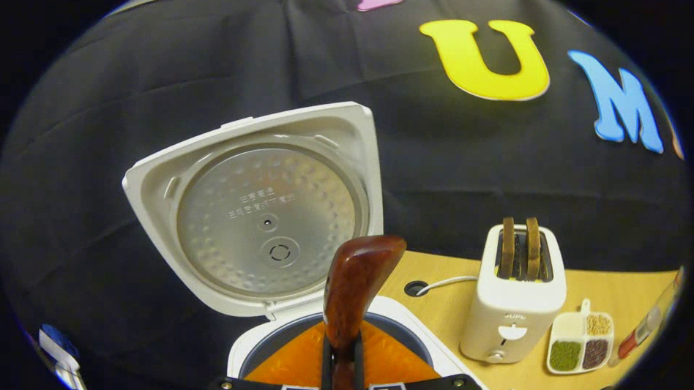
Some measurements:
Estimate the distance between the camera and point (374,157).
=> Estimated at 21.4 cm.
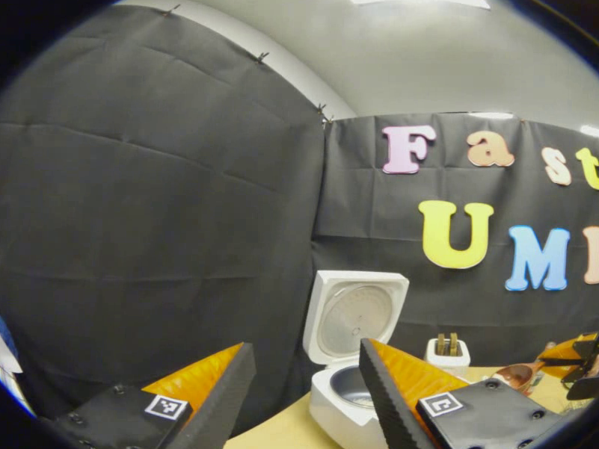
Estimate the distance between the camera and point (161,338).
=> Estimated at 56.2 cm.
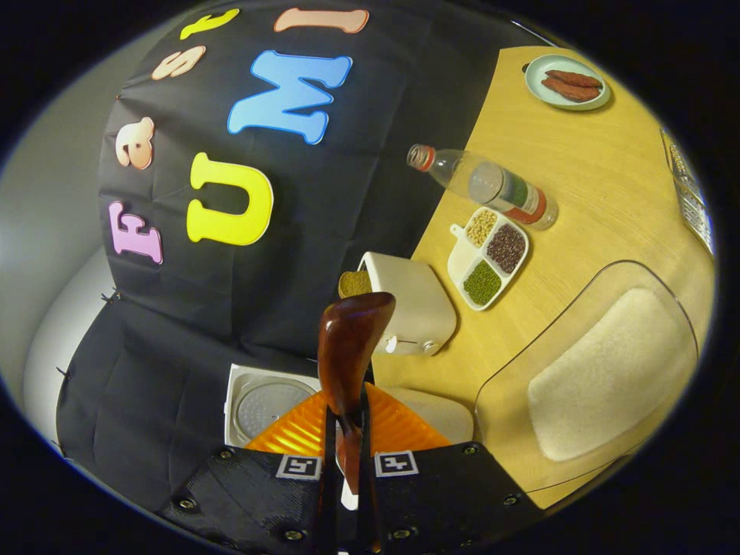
Estimate the distance between the camera and point (188,226).
=> Estimated at 65.9 cm.
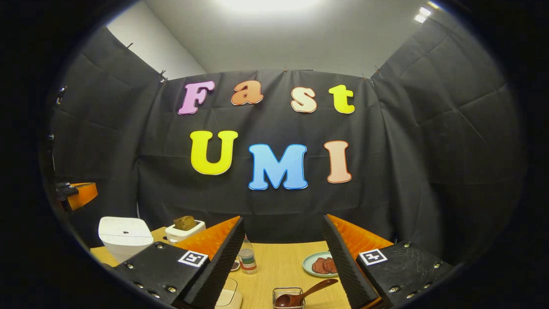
Estimate the distance between the camera and point (209,110).
=> Estimated at 102.0 cm.
